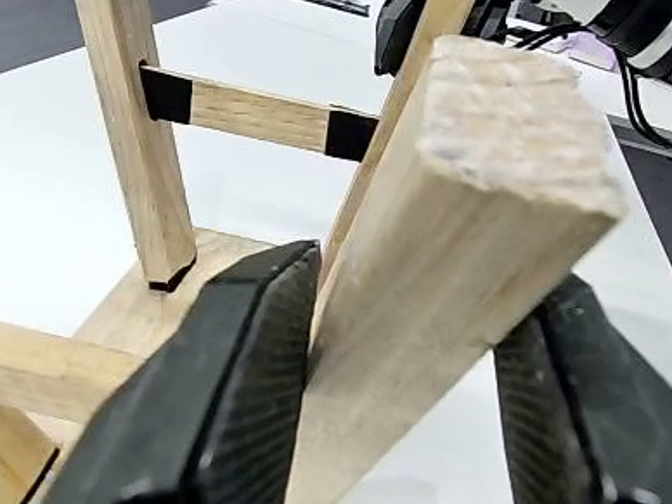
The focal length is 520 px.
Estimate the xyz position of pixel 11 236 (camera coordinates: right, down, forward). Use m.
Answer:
(-0.211, -0.011, 0.384)

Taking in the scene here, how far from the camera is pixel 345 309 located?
0.08 m

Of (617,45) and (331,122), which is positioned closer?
(331,122)

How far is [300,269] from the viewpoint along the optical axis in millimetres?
91

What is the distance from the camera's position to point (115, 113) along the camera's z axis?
0.900 feet

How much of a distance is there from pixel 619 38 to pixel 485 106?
35.9 centimetres

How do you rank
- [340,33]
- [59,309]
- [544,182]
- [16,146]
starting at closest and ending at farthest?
[544,182], [59,309], [16,146], [340,33]

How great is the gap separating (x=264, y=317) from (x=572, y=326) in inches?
1.63

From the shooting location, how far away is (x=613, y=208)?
0.05 metres

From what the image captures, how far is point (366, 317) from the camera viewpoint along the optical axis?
3.10 inches

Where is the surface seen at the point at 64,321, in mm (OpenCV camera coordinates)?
(-154, 39, 333)

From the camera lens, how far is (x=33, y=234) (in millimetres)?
388

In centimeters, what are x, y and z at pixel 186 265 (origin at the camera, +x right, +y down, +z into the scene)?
(-9.7, 0.9, 36.5)

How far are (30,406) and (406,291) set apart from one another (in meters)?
0.14

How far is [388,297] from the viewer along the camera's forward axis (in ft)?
0.24

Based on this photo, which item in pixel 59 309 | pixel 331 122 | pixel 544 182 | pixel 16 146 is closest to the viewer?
pixel 544 182

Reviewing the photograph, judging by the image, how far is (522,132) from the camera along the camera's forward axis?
62 mm

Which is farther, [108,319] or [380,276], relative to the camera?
[108,319]

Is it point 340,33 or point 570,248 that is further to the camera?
point 340,33

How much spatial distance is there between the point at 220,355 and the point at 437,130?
0.04m

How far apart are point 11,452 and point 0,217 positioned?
22.2 cm

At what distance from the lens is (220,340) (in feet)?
0.22

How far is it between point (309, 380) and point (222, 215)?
0.35 metres
